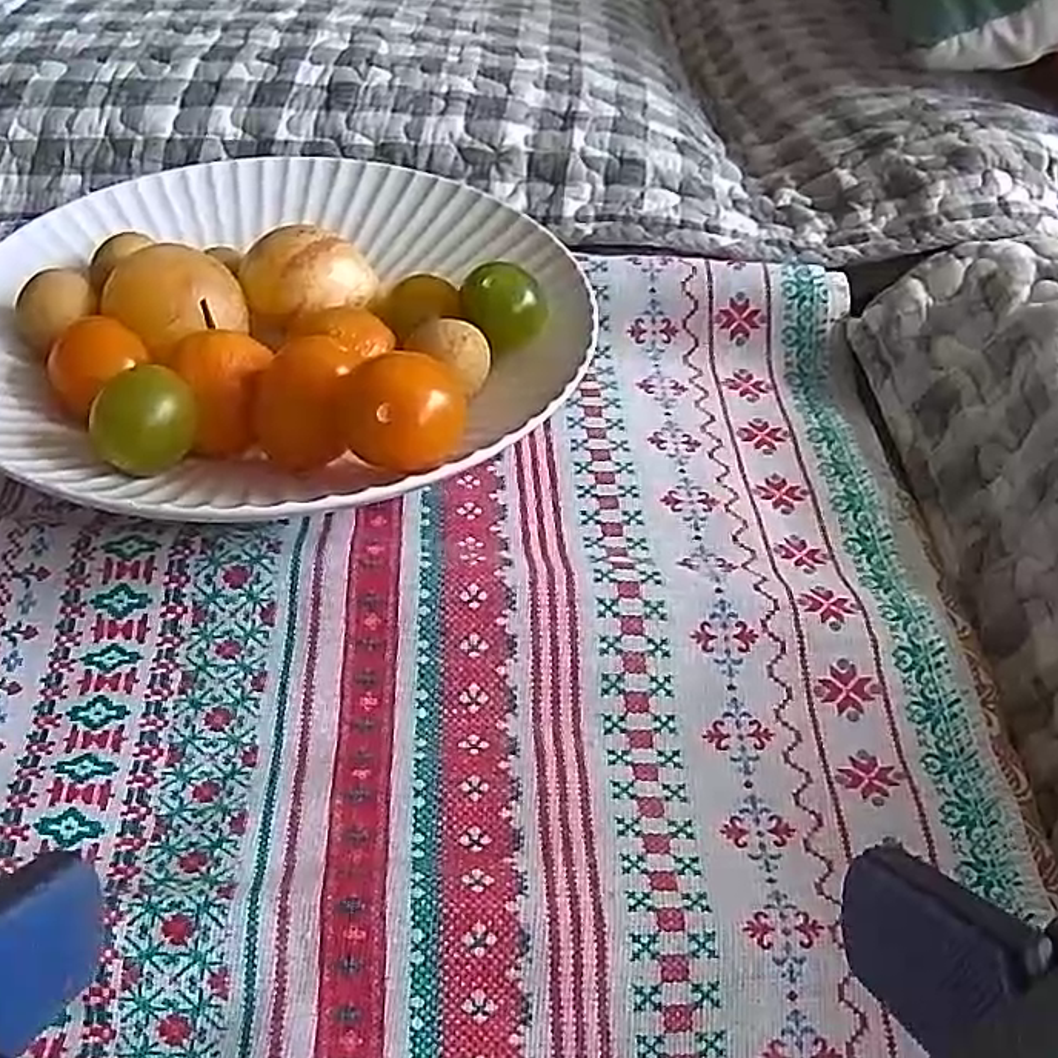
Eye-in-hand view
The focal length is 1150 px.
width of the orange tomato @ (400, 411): 3.1 cm
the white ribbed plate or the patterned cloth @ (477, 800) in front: The patterned cloth
